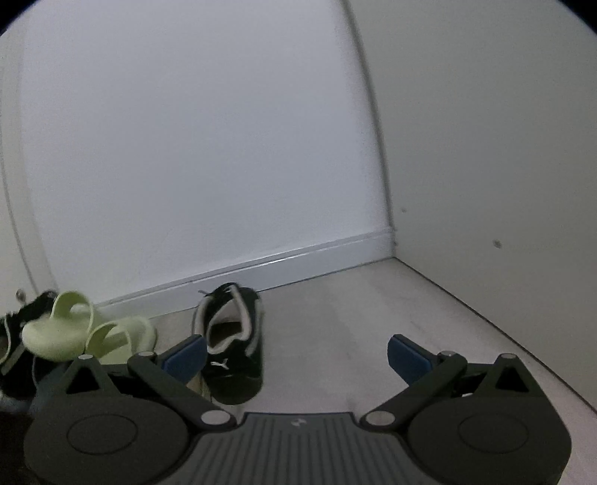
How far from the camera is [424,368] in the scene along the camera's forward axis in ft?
0.31

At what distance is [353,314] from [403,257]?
20.0 centimetres

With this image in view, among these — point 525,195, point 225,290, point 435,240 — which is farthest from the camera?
point 435,240

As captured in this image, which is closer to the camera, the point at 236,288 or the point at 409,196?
the point at 236,288

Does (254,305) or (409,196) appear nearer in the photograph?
(254,305)

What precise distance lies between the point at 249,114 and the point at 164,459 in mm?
495

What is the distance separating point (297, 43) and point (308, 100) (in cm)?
12.5

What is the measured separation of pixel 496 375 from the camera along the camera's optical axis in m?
0.07

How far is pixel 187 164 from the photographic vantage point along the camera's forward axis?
430 millimetres

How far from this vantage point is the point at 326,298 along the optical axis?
1.519 ft

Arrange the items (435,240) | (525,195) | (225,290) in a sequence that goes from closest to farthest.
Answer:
(525,195), (225,290), (435,240)

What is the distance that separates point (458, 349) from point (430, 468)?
30.6 cm

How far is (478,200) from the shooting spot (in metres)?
0.30

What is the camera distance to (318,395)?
0.27 metres

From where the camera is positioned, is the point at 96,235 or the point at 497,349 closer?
the point at 497,349

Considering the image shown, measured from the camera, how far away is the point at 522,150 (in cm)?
20.6

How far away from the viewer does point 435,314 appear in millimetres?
364

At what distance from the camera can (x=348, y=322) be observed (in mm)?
387

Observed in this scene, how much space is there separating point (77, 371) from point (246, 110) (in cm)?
47.2

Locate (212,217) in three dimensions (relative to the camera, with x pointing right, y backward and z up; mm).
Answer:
(-158, -471, 92)

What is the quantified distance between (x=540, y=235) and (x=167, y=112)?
570 mm

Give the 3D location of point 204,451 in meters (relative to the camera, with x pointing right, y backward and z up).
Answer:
(-0.019, -0.044, -0.036)

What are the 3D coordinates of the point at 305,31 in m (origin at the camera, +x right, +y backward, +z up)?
(0.007, -0.381, 0.447)
